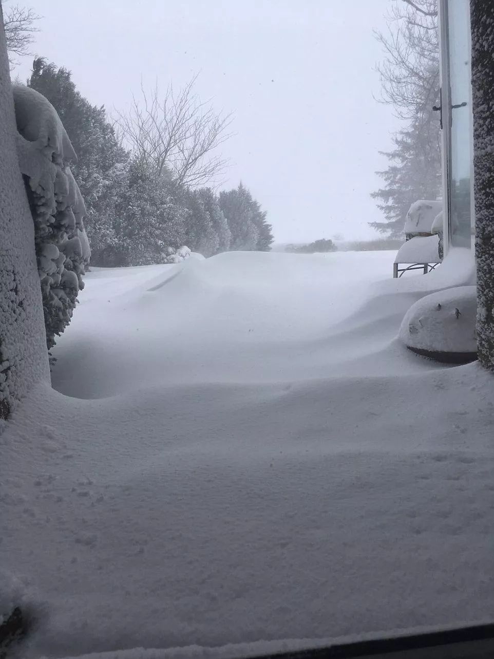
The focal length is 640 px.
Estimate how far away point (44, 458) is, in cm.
285.8
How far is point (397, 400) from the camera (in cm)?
310.1
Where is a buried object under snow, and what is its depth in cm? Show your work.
Location: (443, 325)
Endpoints: (407, 347), (476, 304)
Size in the image = sqrt((476 - 407)^2 + (347 - 304)^2) = 81 px
Physical size: about 48.0 cm
Depth = focal length * physical size / size in the image = 640 * 48.0 / 81 = 379.3 cm
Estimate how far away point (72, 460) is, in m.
2.863
